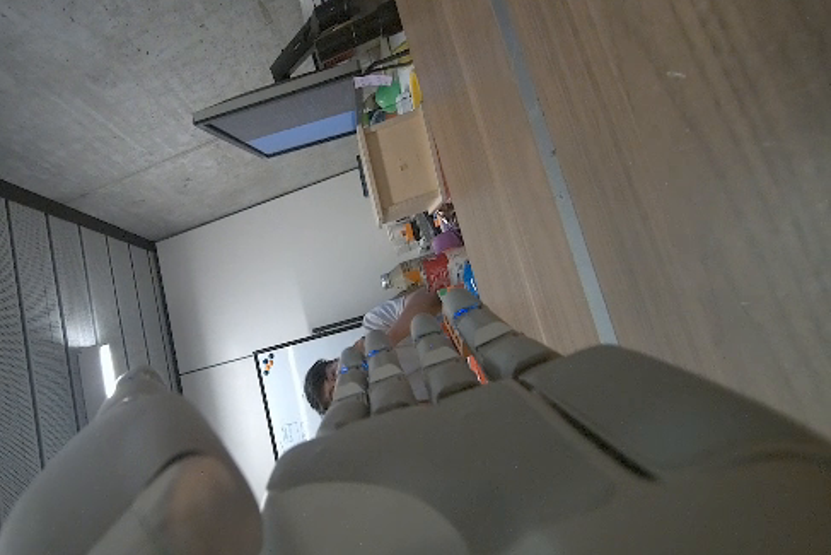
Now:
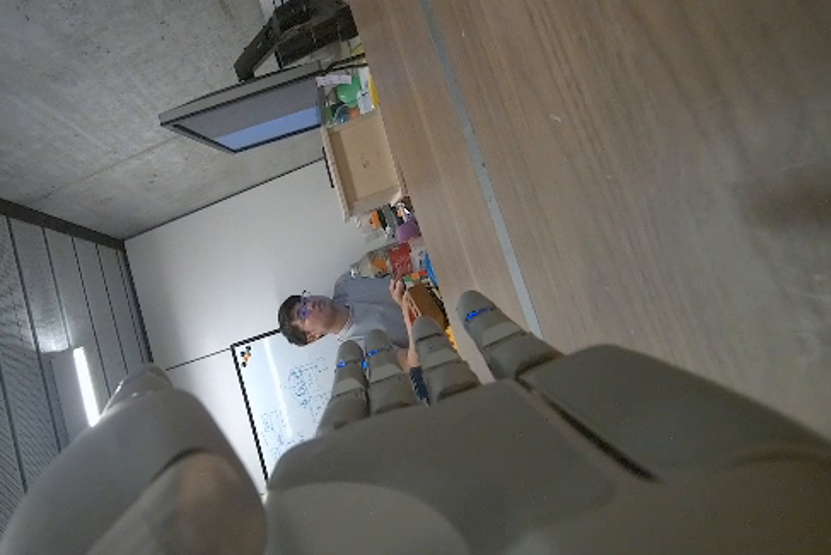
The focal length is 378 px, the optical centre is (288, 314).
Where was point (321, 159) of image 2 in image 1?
[355, 168]
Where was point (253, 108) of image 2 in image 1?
[287, 110]
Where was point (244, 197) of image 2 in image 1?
[275, 204]
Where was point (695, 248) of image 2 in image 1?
out of view
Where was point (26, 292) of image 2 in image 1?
[59, 289]
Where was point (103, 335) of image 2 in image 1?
[130, 336]
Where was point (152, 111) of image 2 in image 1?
[188, 115]
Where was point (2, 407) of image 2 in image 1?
[28, 398]
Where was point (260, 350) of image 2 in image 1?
[283, 359]
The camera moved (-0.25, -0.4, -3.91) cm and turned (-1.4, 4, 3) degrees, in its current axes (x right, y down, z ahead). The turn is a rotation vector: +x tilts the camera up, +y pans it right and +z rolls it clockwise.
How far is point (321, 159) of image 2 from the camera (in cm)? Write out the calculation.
Same point in image 1: (355, 168)
Lens distortion: small, but non-square pixels can throw off triangulation
Depth ≈ 238.9 cm
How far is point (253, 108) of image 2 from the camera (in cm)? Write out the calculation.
Same point in image 1: (287, 110)
Lens distortion: small, but non-square pixels can throw off triangulation
Depth ≈ 94.1 cm
